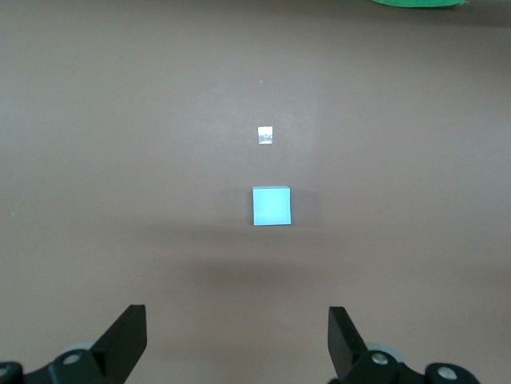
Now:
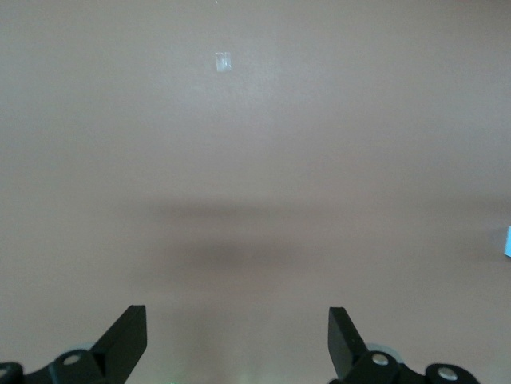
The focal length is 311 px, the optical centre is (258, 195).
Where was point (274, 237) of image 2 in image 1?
[308, 303]
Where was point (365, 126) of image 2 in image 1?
[399, 196]
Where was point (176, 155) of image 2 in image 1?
[216, 221]
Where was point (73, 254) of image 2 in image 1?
[108, 314]
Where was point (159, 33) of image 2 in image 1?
[206, 108]
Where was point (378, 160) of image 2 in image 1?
[413, 229]
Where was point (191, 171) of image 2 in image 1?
[229, 236]
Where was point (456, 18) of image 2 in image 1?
[484, 99]
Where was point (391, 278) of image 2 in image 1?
[427, 349]
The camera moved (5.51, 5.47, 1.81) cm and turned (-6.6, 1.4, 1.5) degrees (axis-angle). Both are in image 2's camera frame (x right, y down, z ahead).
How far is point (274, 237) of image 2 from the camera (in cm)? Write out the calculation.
Same point in image 1: (308, 303)
Lens distortion: small
With the camera's turn undone = (308, 303) rotated by (6.6, -1.4, -1.5) degrees = (301, 263)
Disparity in x = 301 − 274 = 27 px
Pixels from centre = 301 − 258 = 43 px
Depth = (focal length × move right − pixels from centre × move ahead) ÷ disparity = (311 × 5.51 − 43 × 1.81) ÷ 27 = (1713.61 − 77.83) ÷ 27 = 1635.78 ÷ 27 = 60.6 cm
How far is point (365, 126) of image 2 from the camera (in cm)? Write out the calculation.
Same point in image 1: (399, 196)
Lens distortion: small
With the camera's turn undone = (399, 196) rotated by (6.6, -1.4, -1.5) degrees = (390, 157)
Disparity in y = 157 − 126 = 31 px
Pixels from centre = 157 − 195 = -38 px
Depth = (focal length × move down − pixels from centre × move ahead) ÷ disparity = (311 × 5.47 − (-38) × 1.81) ÷ 31 = (1701.17 − (-68.78)) ÷ 31 = 1769.95 ÷ 31 = 57.1 cm
